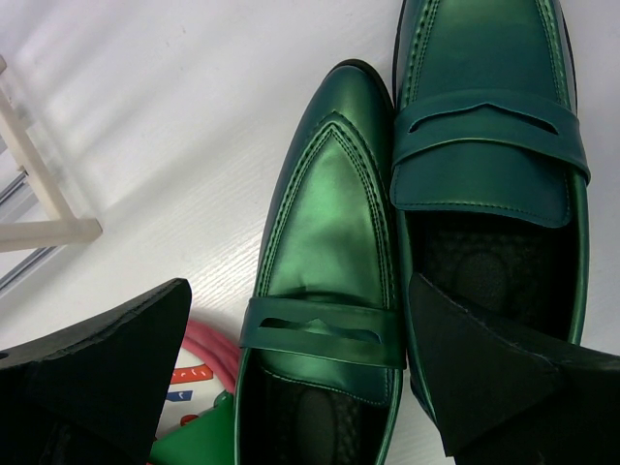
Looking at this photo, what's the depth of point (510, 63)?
~180 mm.

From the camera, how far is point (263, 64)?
~272 mm.

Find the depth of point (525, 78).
~178 mm.

